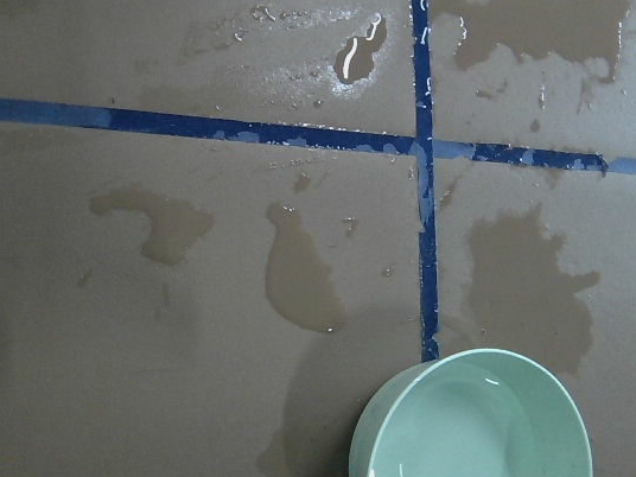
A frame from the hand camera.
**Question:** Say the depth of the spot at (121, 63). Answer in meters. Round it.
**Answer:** ~0.25 m

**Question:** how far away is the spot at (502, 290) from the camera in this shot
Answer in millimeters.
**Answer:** ~307 mm

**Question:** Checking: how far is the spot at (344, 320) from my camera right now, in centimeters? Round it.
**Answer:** ~27 cm

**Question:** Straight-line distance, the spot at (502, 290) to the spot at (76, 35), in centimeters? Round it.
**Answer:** ~25 cm

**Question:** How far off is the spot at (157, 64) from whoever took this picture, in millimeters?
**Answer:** ~253 mm

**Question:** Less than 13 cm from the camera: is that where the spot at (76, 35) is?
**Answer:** nope

